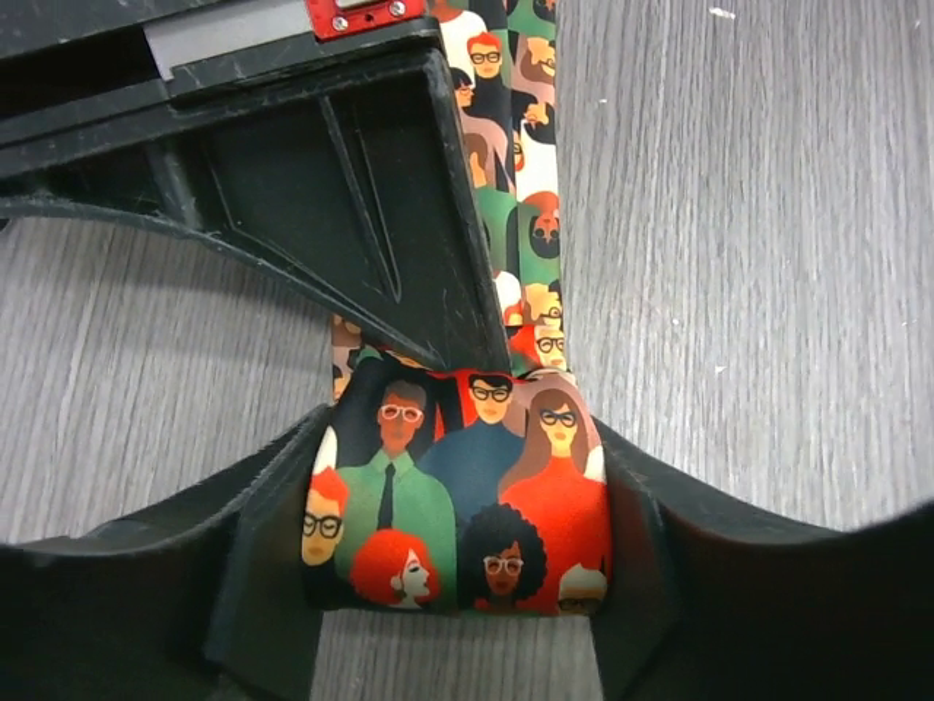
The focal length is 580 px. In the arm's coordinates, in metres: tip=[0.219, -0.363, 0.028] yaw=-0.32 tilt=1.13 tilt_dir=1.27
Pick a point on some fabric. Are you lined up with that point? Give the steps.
Fabric: at (485, 522)
Spot straight below the gripper: (455, 423)
Offset right in the image: about 0.007 m
Offset up in the image: about -0.023 m
Image right, in the arm's axes = (cos(yaw), sin(yaw)) = (cos(-0.32), sin(-0.32)) = (0.949, -0.315)
Image up, in the arm's axes = (-sin(yaw), cos(yaw)) = (0.315, 0.949)
Move = offset right * image right + offset up * image up = 0.007 * (0.949, -0.315) + (-0.023) * (0.315, 0.949) = (-0.001, -0.024) m
Target = tip + move = (0.219, -0.363) + (-0.001, -0.024) = (0.218, -0.387) m
Length of the move = sqrt((-0.001)^2 + (-0.024)^2) = 0.024 m
Lined up (within 0.02 m)? 0.024 >= 0.02, so no
